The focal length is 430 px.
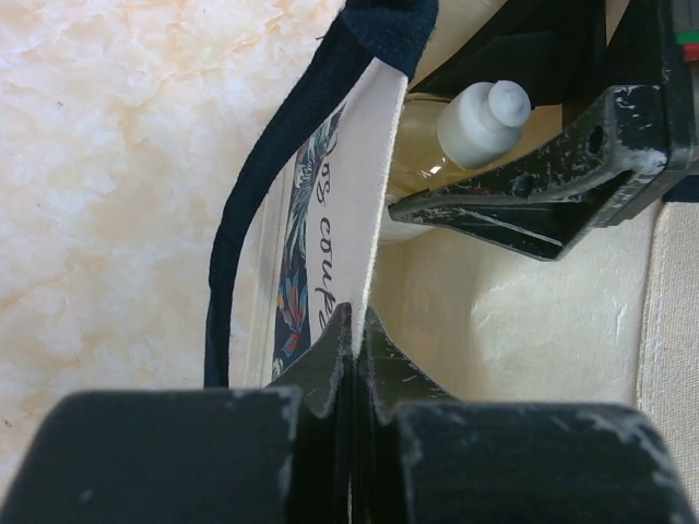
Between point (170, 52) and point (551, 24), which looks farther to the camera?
point (170, 52)

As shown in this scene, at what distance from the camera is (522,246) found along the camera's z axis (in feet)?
0.602

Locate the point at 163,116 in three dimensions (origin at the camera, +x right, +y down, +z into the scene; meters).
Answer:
(-0.151, -0.116, 0.334)

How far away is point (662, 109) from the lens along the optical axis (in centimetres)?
10.0

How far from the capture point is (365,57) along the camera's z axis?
0.390ft

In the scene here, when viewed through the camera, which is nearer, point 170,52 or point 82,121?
point 82,121

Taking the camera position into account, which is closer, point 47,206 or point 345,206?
point 345,206

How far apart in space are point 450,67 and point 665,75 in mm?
97

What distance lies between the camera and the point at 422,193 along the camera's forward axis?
18.3cm

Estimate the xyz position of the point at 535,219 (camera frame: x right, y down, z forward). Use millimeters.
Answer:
(72, -17, 170)

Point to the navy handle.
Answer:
(224, 265)

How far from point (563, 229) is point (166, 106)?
307 mm

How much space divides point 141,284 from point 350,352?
0.862ft

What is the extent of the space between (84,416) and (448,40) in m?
0.203

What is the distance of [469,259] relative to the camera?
0.759 ft

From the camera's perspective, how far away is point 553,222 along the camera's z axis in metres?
0.168

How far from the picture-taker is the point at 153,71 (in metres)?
0.335

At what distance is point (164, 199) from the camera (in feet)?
1.073
